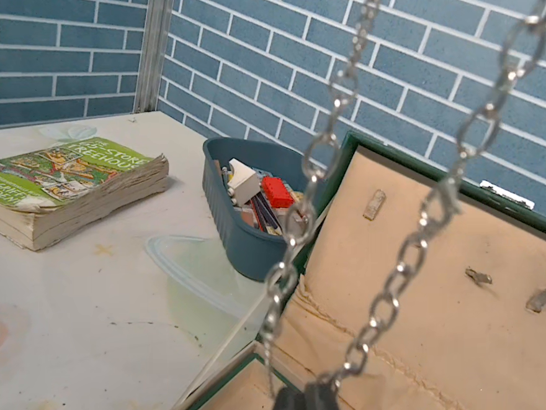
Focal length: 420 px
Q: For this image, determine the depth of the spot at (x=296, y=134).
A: 712 millimetres
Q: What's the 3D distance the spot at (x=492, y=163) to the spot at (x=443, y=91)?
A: 113 millimetres
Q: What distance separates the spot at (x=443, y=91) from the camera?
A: 560 millimetres
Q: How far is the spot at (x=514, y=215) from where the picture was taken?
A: 274 millimetres
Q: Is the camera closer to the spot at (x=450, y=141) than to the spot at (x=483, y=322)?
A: no
